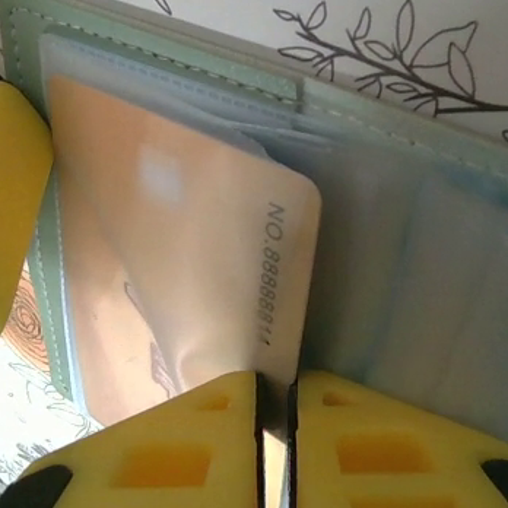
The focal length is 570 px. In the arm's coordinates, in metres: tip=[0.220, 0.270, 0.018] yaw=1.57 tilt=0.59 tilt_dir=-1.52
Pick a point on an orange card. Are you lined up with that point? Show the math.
Orange card: pixel (178, 254)
Going straight down, the gripper lands at: (300, 366)
Offset right in the image ≈ -0.023 m
Offset up in the image ≈ 0.017 m
Image right, in the arm's axes = (cos(yaw), sin(yaw)) = (cos(1.57), sin(1.57)) = (0.001, 1.000)
Image up, in the arm's axes = (-sin(yaw), cos(yaw)) = (-1.000, 0.001)
Move = offset right × image right + offset up × image up = -0.023 × (0.001, 1.000) + 0.017 × (-1.000, 0.001) = (-0.017, -0.023) m
Goal = tip + move = (0.220, 0.270) + (-0.017, -0.023) = (0.203, 0.247) m
Distance to move = √((-0.017)² + (-0.023)²) = 0.029 m
Lined up (within 0.02 m)? 0.029 ≥ 0.02, so no
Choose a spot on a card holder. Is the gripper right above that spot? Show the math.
Card holder: pixel (453, 159)
Going straight down, the gripper lands at: (300, 366)
Offset right in the image ≈ 0.021 m
Offset up in the image ≈ 0.045 m
Image right, in the arm's axes = (cos(yaw), sin(yaw)) = (cos(1.57), sin(1.57)) = (0.001, 1.000)
Image up, in the arm's axes = (-sin(yaw), cos(yaw)) = (-1.000, 0.001)
Move = offset right × image right + offset up × image up = 0.021 × (0.001, 1.000) + 0.045 × (-1.000, 0.001) = (-0.045, 0.021) m
Goal = tip + move = (0.220, 0.270) + (-0.045, 0.021) = (0.175, 0.291) m
Distance to move = √((-0.045)² + 0.021²) = 0.050 m
Lined up (within 0.02 m)? 0.050 ≥ 0.02, so no
